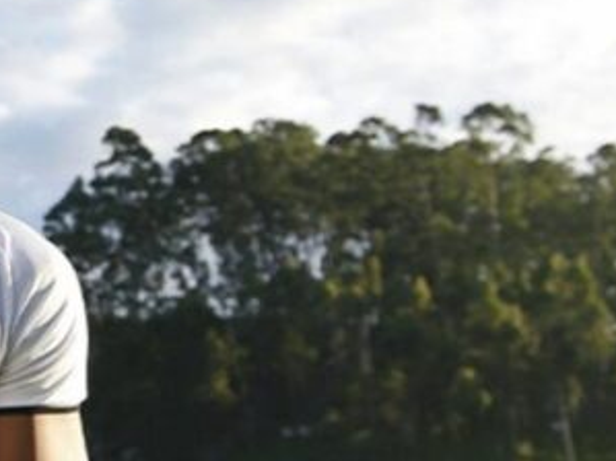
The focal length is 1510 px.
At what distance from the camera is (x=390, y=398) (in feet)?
259

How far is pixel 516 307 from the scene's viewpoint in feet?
260

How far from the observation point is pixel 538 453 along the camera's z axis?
77.6 metres

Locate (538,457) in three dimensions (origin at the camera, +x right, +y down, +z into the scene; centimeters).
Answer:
(1159, 1151, 7724)

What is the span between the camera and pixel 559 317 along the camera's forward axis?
261 ft

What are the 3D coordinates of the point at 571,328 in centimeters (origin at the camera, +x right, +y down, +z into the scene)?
(1344, 506, 7909)

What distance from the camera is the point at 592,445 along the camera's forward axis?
7971 cm

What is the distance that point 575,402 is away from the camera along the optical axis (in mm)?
79446

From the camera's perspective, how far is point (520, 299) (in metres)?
81.1

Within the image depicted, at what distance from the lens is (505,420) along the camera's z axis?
7953 centimetres

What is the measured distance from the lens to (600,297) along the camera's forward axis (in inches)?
3202

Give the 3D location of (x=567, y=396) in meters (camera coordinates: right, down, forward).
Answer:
(13.29, 8.58, 79.17)
